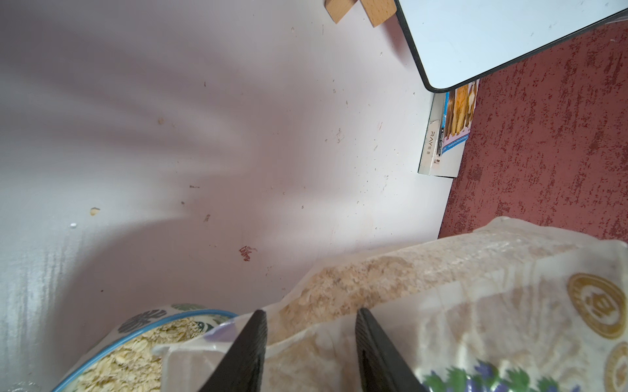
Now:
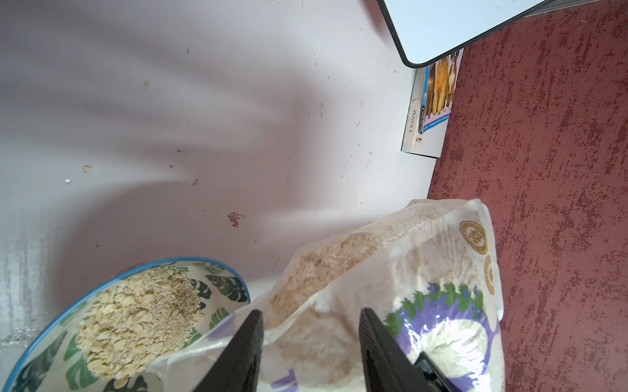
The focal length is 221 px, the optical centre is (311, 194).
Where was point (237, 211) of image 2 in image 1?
[249, 244]
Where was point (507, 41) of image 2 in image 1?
[529, 59]
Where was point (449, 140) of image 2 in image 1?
[466, 159]
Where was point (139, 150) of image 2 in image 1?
[149, 188]
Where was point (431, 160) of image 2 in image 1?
[448, 180]
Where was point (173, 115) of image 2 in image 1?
[187, 150]
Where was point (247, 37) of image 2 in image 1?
[266, 67]
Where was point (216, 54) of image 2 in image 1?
[233, 85]
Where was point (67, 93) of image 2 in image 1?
[78, 134]
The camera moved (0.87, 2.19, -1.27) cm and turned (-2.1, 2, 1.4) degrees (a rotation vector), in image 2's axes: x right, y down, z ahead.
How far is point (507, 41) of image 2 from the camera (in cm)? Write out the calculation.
In image 1: (529, 59)
Lens distortion: small, but non-square pixels can throw off triangulation
Estimated depth ≈ 55.8 cm
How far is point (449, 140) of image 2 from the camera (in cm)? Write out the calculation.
In image 1: (466, 159)
Lens distortion: small
Corrected for the turn = (466, 159) rotated by (2.1, -2, -1.4) degrees = (455, 148)
Disparity in y = 148 - 140 = 8 px, too small to triangulate
Estimated depth ≈ 64.3 cm
